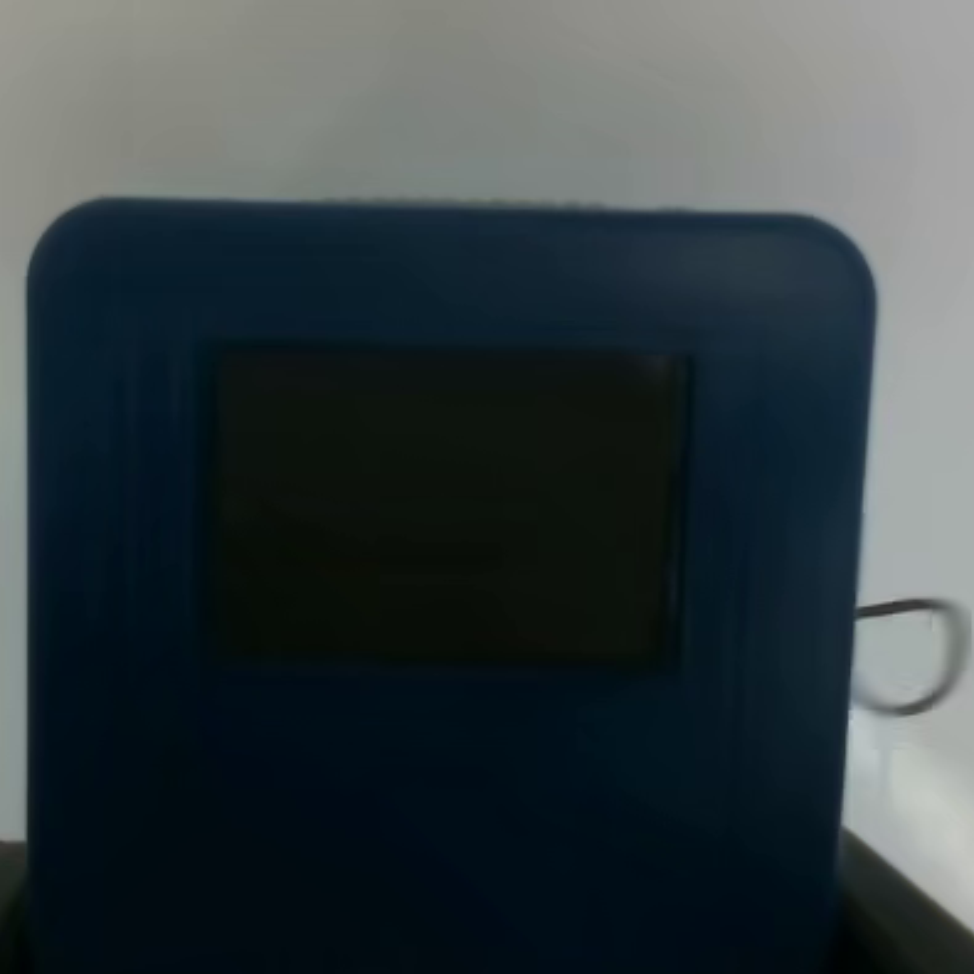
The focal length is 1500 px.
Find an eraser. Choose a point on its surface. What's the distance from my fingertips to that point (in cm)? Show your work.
Where the fingertips would meet: pixel (416, 967), depth ≈ 12.0 cm
Eraser: pixel (442, 669), depth ≈ 9.7 cm
Forward = object depth - fingertip depth = 9.7 - 12.0 = -2.3 cm
Right of the fingertips ≈ 0.1 cm
Down from the fingertips ≈ -2.5 cm
Total distance = √(forward² + right² + down²) = √((-2.3)² + 0.1² + (-2.5)²) = 3.4 cm
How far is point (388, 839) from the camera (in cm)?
9.8
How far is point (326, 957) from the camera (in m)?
0.098
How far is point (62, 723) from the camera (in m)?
0.097
